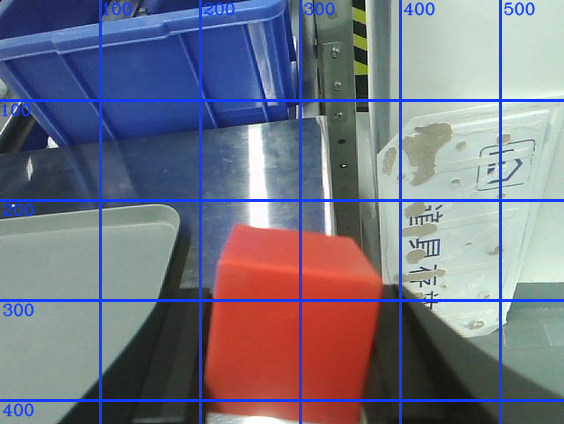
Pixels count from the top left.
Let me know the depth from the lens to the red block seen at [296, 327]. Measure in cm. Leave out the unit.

9.6

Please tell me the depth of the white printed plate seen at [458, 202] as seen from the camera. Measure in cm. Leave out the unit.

86.6

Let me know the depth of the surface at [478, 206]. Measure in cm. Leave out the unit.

87.3

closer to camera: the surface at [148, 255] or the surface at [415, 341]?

surface at [415, 341]

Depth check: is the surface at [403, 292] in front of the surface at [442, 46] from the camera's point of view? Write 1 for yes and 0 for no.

1

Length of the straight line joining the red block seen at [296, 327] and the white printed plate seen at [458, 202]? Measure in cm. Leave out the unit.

84.7

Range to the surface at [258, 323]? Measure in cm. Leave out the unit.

9.5

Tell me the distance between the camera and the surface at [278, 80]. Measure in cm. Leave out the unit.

51.5

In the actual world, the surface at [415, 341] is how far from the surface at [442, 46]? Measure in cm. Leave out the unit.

69.6

